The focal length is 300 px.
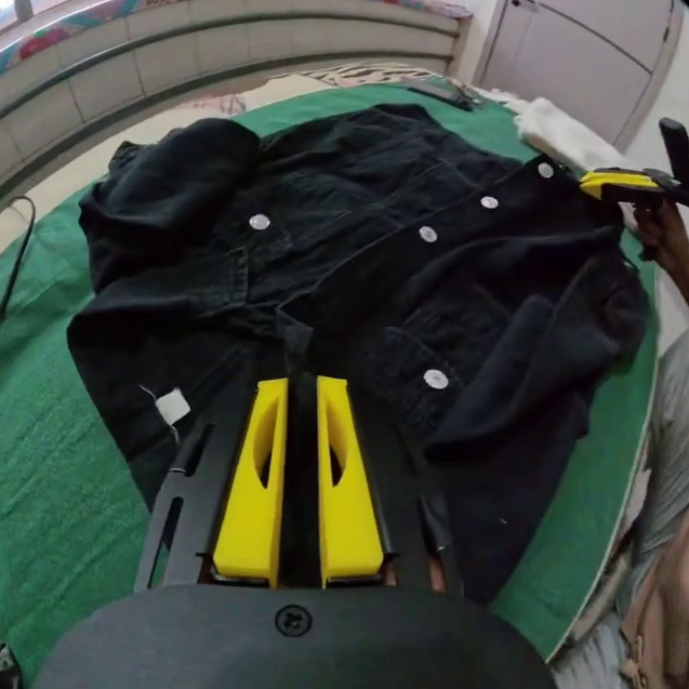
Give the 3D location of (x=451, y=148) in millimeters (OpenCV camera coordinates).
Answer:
(185, -331, 449)

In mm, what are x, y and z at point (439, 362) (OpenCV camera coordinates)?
(78, 14, 246)

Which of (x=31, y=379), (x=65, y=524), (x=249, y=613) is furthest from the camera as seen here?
(x=31, y=379)

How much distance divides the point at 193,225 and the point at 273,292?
0.108m

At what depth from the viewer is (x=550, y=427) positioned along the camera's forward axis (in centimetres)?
22.6

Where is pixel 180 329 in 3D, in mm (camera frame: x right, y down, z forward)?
(-128, -15, 218)

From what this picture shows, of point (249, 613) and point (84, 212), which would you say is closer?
point (249, 613)

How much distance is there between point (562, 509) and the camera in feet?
0.676

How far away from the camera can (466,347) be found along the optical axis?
25.8 centimetres

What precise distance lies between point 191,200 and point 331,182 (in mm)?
173

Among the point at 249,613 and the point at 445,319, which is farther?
the point at 445,319

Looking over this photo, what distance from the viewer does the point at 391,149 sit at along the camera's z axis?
41.1 centimetres

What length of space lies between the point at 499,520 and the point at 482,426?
0.071 meters

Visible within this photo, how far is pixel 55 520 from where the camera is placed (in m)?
0.140

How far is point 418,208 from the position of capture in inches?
13.65

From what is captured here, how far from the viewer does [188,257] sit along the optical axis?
0.829 feet

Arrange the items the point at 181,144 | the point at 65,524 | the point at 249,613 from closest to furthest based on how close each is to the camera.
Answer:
1. the point at 249,613
2. the point at 65,524
3. the point at 181,144

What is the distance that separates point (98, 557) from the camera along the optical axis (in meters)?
0.137

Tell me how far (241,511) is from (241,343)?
175mm

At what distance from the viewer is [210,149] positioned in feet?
0.901

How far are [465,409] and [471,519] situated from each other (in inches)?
3.25

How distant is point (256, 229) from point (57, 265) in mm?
244
